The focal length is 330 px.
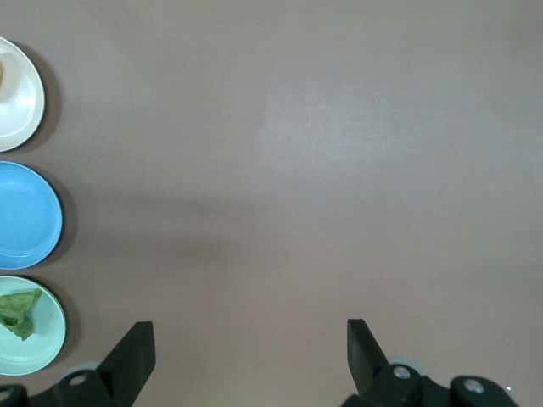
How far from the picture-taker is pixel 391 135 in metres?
0.604

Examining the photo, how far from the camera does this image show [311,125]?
0.599 meters

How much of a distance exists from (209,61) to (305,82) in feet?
0.568

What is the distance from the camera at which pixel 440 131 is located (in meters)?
0.605

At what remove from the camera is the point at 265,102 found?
0.592m

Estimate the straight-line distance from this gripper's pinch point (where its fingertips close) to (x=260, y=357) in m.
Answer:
0.552

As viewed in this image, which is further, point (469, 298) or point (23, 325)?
point (469, 298)

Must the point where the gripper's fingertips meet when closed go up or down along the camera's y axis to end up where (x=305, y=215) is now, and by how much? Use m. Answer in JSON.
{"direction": "up", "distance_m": 0.039}

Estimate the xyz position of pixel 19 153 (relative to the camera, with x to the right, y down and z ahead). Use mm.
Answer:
(-465, -93, 595)

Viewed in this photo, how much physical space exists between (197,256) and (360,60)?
0.469m

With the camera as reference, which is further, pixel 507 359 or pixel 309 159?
pixel 507 359

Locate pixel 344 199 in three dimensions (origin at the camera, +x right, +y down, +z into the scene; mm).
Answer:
(134, -10, 618)

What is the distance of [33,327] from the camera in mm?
627

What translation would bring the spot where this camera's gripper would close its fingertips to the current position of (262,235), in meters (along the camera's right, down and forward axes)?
(-0.010, -0.002, 0.460)

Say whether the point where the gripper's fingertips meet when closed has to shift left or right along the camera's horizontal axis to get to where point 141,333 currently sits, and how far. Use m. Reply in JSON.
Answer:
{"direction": "left", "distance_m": 0.044}

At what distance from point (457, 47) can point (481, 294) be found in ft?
1.559

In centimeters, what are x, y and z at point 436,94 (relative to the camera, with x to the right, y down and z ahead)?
(29.8, -20.2, 59.5)

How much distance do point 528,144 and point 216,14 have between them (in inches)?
24.38

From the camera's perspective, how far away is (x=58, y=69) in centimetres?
57.7

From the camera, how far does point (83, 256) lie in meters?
0.623

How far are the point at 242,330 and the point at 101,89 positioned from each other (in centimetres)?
52.2

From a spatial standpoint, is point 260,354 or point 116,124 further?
point 260,354

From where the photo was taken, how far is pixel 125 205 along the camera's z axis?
0.612 meters

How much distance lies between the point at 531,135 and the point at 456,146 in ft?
0.466

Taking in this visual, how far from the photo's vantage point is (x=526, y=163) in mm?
615
